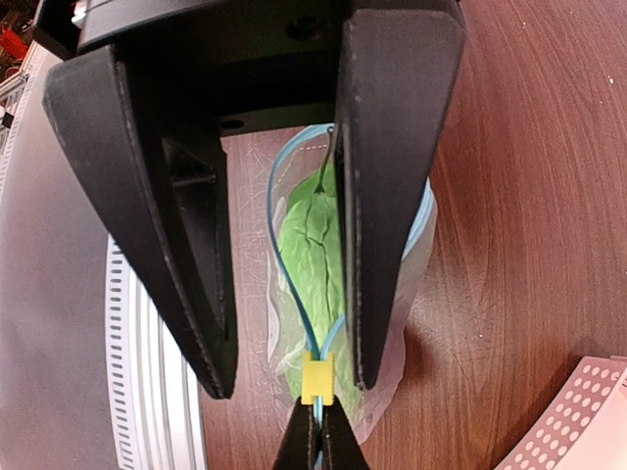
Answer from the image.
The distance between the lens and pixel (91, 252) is 0.348 metres.
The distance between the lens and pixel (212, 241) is 0.087 metres.
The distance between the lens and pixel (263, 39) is 0.053 metres.
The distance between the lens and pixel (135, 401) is 0.303 metres.
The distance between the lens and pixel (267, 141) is 0.337 metres.
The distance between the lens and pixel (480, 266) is 0.280 metres.
